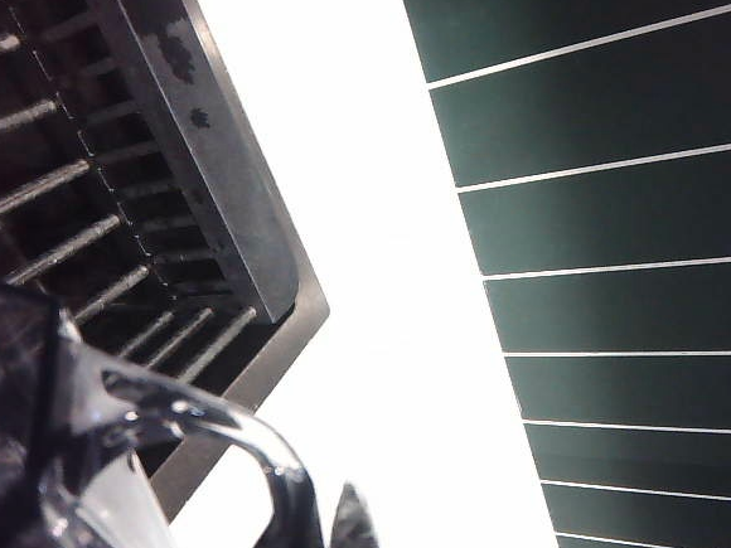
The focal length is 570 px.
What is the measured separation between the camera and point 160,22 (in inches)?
10.12

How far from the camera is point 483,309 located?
0.458m

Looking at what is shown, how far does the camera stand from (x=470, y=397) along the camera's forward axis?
508mm

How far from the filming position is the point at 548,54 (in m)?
0.343

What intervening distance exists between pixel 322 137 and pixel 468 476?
354 millimetres

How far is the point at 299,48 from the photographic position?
357 millimetres

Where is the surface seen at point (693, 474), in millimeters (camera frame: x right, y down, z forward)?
(270, 165, 469)

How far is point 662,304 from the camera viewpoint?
15.76 inches

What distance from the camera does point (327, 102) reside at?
0.380m

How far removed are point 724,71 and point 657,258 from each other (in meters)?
0.124

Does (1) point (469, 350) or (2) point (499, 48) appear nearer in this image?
(2) point (499, 48)

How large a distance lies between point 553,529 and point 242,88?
0.511 meters

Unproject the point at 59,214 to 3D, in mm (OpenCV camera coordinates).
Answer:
(-153, -30, 292)

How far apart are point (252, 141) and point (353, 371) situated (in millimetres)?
166

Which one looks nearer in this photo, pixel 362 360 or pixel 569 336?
pixel 362 360

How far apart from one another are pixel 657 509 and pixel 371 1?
479 mm

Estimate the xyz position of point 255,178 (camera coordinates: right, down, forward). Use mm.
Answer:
(-58, -51, 303)

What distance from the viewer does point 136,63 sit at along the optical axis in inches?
9.93

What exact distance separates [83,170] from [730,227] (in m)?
0.378

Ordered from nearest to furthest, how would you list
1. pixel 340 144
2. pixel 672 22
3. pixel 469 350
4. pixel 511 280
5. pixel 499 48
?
pixel 672 22
pixel 499 48
pixel 340 144
pixel 511 280
pixel 469 350

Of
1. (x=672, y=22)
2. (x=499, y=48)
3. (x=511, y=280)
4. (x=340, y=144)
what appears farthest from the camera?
(x=511, y=280)

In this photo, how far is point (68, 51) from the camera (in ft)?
0.872

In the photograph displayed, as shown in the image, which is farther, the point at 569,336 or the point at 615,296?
the point at 569,336
